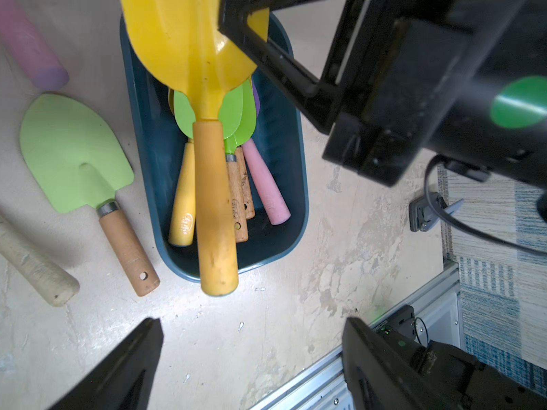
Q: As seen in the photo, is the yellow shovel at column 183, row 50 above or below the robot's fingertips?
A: above
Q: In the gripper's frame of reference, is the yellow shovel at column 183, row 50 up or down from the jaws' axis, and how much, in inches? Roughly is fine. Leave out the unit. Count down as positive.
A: -4
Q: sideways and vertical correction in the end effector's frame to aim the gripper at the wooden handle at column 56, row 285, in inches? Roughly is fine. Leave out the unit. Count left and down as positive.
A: 6, 2
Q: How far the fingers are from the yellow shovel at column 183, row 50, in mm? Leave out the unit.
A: 124
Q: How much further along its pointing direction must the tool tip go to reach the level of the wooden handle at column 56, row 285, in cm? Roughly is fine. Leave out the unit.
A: 7
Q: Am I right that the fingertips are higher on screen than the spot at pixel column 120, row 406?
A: yes
